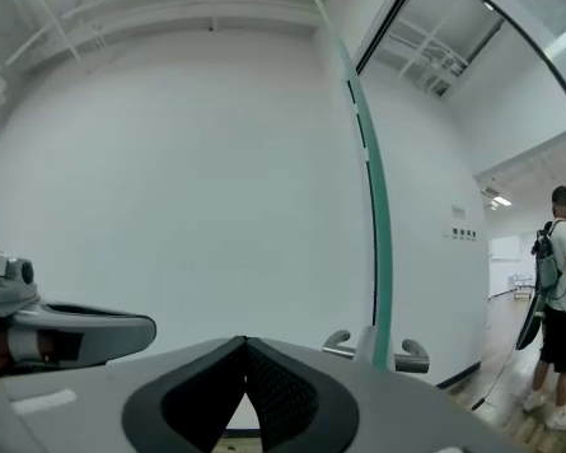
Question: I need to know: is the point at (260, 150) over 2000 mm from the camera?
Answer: No

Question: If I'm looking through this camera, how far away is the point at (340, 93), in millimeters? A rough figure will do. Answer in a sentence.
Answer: That's 1222 mm.

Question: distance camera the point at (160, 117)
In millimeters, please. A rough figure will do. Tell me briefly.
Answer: Estimated at 1033 mm.

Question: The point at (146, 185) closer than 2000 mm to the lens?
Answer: Yes

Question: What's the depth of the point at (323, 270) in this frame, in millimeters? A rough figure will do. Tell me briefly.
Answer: Somewhere near 1025 mm.

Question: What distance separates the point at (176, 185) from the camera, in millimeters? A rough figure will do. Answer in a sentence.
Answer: The camera is 967 mm from the point at (176, 185).

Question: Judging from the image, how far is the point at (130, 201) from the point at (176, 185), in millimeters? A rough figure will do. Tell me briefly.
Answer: Approximately 293 mm.

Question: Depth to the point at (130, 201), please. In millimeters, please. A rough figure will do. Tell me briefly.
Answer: Maybe 888 mm.

